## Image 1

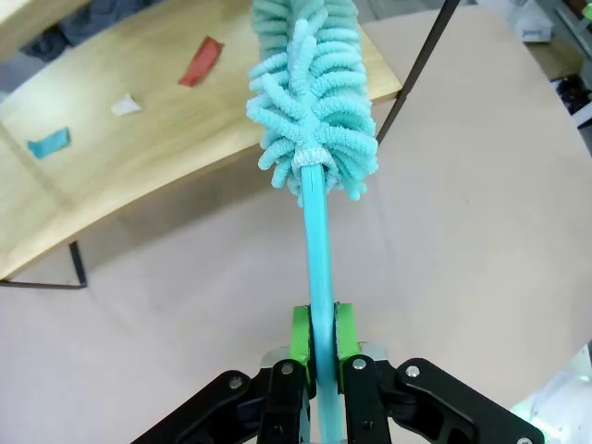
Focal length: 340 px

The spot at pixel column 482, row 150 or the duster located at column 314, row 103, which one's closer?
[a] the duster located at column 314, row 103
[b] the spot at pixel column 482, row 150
[a] the duster located at column 314, row 103
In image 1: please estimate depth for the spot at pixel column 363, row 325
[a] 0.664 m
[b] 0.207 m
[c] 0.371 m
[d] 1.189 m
[c] 0.371 m
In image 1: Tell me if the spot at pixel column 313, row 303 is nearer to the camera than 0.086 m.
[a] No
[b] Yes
[a] No
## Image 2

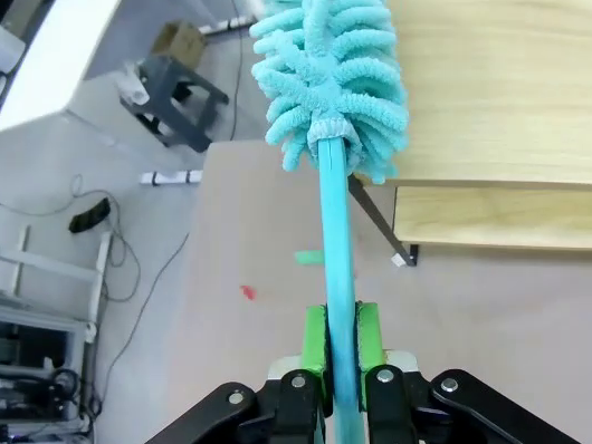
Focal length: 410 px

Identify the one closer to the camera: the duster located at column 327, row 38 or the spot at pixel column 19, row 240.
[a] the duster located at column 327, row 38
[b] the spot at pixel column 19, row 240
[a] the duster located at column 327, row 38
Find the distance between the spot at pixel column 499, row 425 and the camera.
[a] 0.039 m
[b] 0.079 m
[b] 0.079 m
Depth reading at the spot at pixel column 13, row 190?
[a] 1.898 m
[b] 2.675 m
[b] 2.675 m
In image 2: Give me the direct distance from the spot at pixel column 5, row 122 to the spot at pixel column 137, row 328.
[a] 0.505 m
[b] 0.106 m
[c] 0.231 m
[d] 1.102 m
[d] 1.102 m
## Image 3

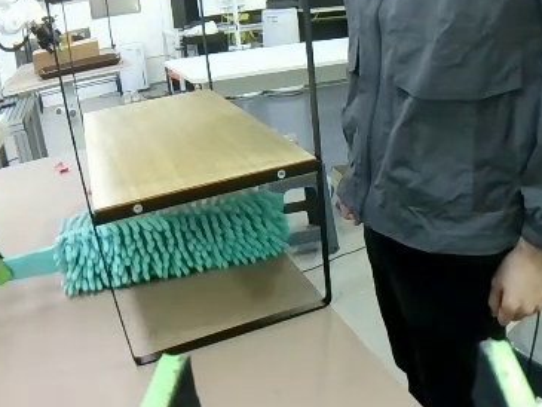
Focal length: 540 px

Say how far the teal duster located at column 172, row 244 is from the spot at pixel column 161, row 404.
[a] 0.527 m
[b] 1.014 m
[a] 0.527 m
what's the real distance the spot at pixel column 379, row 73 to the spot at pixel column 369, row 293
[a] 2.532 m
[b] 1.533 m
[b] 1.533 m
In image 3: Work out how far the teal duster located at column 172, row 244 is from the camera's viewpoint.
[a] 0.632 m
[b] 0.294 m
[a] 0.632 m
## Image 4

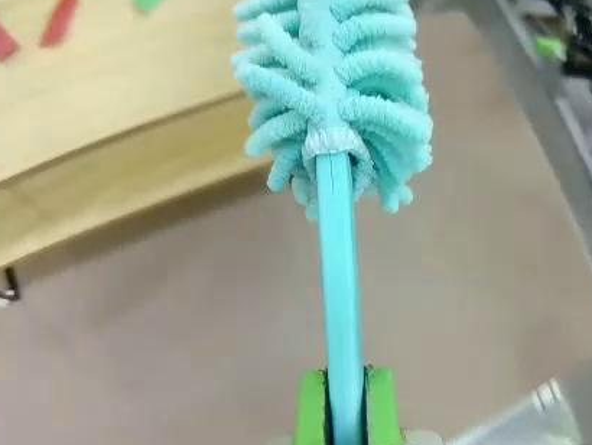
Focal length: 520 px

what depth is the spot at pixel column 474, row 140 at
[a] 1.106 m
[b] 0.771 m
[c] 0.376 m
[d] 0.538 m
[b] 0.771 m
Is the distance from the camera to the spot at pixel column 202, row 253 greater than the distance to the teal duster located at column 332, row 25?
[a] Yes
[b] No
[a] Yes
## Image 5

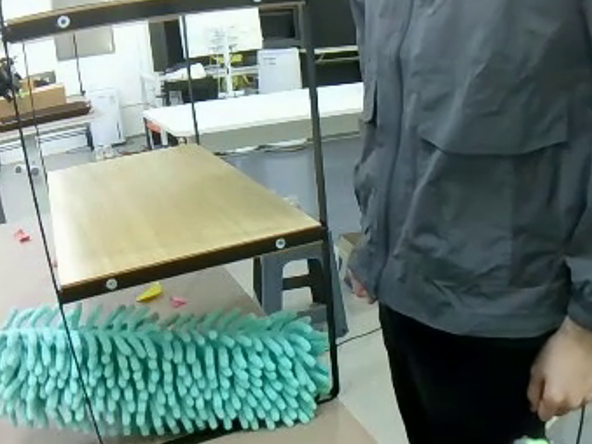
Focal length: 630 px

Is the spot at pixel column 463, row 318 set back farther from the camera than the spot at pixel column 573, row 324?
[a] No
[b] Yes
[b] Yes
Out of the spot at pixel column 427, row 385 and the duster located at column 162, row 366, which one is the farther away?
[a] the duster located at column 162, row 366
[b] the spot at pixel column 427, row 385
[b] the spot at pixel column 427, row 385
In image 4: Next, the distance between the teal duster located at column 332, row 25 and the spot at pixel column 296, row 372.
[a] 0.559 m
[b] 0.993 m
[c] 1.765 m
[a] 0.559 m
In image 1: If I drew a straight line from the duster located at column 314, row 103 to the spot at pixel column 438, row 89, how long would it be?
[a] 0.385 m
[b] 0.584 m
[a] 0.385 m
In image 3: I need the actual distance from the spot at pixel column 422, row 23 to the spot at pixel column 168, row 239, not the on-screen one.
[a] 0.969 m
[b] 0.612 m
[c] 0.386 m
[c] 0.386 m
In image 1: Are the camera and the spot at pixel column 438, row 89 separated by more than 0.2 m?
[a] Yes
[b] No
[a] Yes
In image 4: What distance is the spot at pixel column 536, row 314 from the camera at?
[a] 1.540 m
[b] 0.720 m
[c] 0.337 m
[b] 0.720 m
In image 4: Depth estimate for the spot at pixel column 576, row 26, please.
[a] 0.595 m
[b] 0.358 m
[a] 0.595 m
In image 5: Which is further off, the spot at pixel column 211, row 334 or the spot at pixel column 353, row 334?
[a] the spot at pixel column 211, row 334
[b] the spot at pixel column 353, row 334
[b] the spot at pixel column 353, row 334
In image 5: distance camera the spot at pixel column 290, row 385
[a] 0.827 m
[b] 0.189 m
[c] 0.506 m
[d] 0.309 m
[c] 0.506 m
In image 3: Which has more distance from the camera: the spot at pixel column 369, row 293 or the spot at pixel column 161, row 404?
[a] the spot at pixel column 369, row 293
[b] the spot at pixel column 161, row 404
[a] the spot at pixel column 369, row 293
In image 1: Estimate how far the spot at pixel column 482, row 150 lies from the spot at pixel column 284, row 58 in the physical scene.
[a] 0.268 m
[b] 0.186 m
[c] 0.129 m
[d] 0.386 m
[d] 0.386 m
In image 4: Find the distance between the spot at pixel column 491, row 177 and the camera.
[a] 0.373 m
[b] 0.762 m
[b] 0.762 m
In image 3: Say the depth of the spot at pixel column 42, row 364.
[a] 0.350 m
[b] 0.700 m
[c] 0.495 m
[c] 0.495 m
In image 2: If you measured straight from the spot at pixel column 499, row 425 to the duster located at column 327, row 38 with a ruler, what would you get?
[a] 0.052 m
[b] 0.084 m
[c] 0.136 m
[c] 0.136 m
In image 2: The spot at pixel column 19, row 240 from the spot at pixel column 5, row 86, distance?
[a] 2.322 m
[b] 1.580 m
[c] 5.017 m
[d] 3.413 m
[a] 2.322 m
